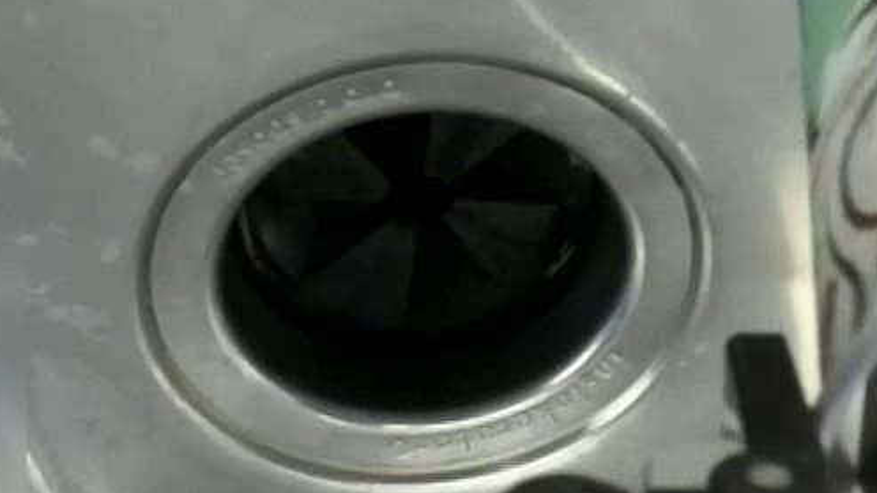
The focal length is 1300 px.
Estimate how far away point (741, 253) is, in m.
0.28
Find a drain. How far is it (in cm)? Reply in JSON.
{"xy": [428, 250], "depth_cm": 30.5}
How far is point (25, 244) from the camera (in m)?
0.25
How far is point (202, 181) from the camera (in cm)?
24.6
